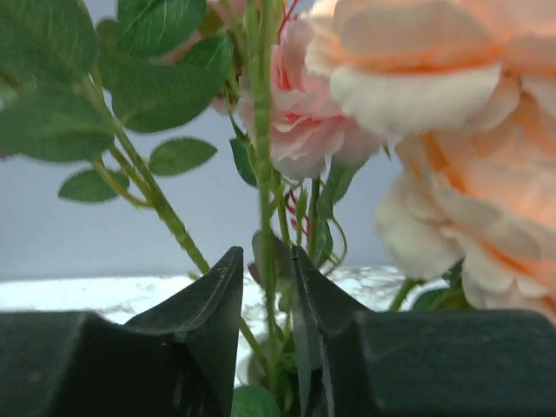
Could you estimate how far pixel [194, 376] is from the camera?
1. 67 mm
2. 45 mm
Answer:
1.
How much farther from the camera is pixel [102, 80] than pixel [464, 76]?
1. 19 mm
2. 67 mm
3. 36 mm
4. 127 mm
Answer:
2.
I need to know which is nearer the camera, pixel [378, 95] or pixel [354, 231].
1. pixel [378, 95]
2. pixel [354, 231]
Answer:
1.
